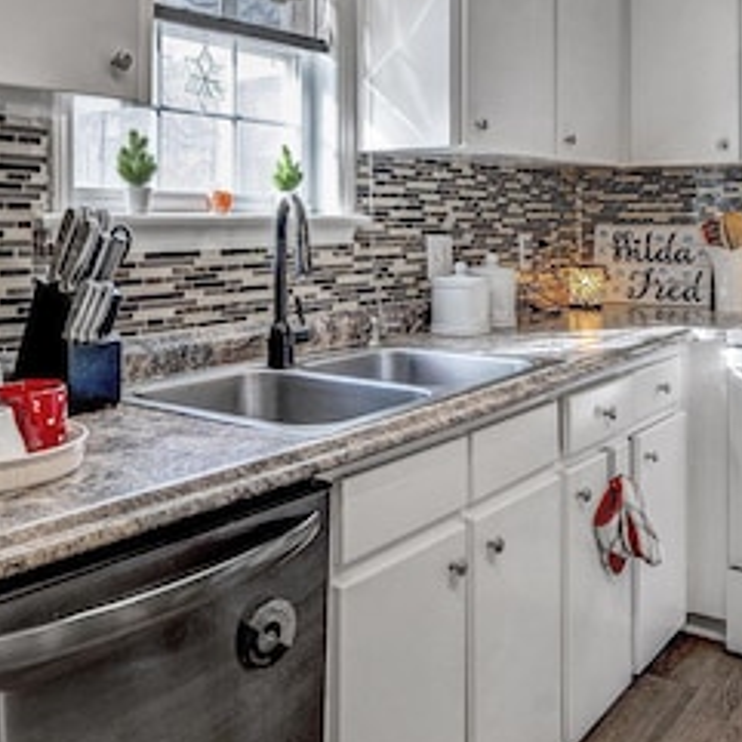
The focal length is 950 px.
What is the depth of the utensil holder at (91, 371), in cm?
149.7
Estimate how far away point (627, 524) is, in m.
2.215
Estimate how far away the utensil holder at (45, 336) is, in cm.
145.6
